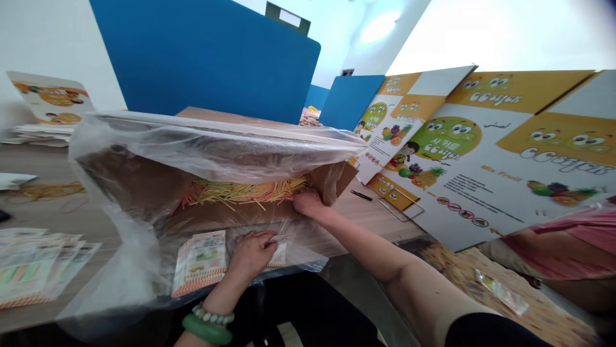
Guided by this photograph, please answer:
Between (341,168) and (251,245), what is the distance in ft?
0.97

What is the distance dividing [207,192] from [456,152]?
79.8 centimetres

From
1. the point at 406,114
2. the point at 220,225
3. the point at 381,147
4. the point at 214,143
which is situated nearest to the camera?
the point at 214,143

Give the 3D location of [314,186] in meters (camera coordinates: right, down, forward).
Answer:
(0.036, 0.058, 0.491)

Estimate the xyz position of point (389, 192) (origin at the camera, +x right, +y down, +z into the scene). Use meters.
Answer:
(0.393, 0.120, 0.684)

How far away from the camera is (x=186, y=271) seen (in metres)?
0.27

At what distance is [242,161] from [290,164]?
0.07 metres

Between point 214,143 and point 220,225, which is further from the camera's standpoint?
point 220,225

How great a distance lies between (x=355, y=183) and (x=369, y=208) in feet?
0.74

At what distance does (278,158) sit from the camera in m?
0.19

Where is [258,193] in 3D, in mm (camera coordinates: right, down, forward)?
(-144, 90, 488)

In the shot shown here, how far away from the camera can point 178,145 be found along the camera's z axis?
0.15 m

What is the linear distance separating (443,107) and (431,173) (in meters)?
0.29

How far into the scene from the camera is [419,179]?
578mm

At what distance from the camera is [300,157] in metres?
0.21

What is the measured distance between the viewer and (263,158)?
18.3 centimetres

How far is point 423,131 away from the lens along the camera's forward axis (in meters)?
0.56

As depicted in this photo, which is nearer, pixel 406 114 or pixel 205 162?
pixel 205 162

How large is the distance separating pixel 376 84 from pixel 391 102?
1.854 feet

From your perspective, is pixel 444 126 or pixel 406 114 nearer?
pixel 444 126

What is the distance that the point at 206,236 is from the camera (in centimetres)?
33.5

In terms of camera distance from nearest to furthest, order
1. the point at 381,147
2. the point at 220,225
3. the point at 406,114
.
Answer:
the point at 220,225 < the point at 406,114 < the point at 381,147

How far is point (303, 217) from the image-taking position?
451 mm
